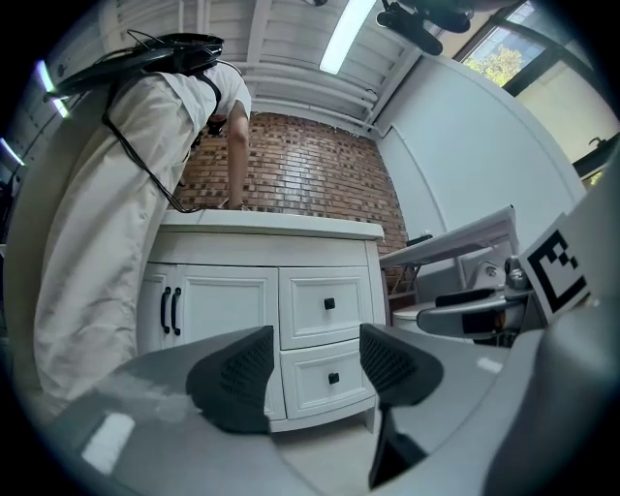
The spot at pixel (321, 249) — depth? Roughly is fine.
44 cm
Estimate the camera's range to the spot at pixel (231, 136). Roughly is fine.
46 cm
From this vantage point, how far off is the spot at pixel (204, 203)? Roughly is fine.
79 cm
